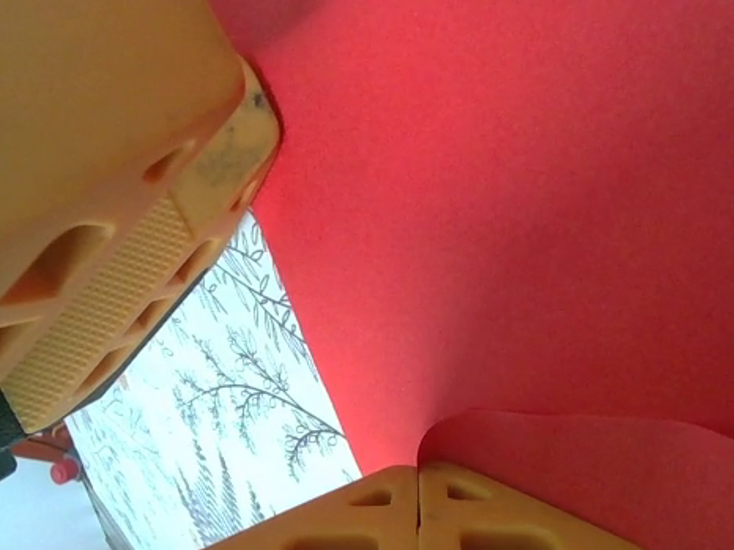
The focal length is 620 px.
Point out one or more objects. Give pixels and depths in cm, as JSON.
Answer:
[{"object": "red sheet", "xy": [588, 161], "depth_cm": 5.5}]

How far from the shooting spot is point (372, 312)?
0.303ft

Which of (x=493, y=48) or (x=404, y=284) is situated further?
(x=404, y=284)

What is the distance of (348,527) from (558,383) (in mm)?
30

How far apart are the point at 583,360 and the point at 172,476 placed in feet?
0.778

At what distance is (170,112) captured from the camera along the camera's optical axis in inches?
2.43

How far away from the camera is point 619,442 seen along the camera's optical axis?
6.4 centimetres

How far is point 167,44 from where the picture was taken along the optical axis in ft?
0.209

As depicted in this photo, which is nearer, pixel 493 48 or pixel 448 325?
pixel 493 48

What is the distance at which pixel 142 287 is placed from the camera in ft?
0.315

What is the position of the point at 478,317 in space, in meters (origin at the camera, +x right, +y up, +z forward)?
(0.014, -0.005, 0.075)

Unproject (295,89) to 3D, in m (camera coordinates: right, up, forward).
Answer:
(-0.010, 0.026, 0.088)

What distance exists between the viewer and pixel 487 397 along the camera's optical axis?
0.260 feet

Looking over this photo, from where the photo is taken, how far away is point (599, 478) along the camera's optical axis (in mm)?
67

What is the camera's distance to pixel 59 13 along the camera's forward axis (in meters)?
0.058

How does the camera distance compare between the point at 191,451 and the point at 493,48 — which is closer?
the point at 493,48

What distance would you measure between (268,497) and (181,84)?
5.13 inches

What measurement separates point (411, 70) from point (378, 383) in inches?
1.96
